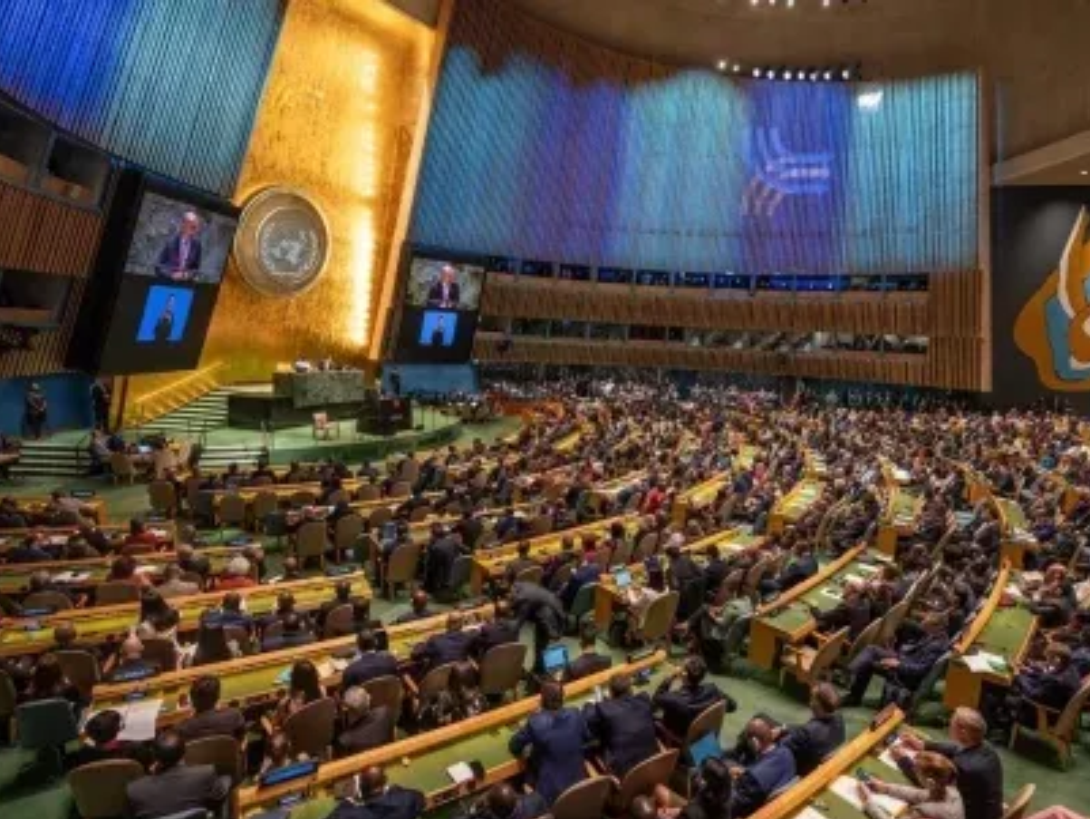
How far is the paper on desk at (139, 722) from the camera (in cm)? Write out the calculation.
Endpoints: (110, 709), (161, 708)
True size ~ 33.1 cm
Size in the image = sqrt((161 - 110)**2 + (709 - 708)**2) = 51 px
Focal length ~ 760 px
Distance = focal length * true size / size in the image = 760 * 33.1 / 51 = 493.3 cm
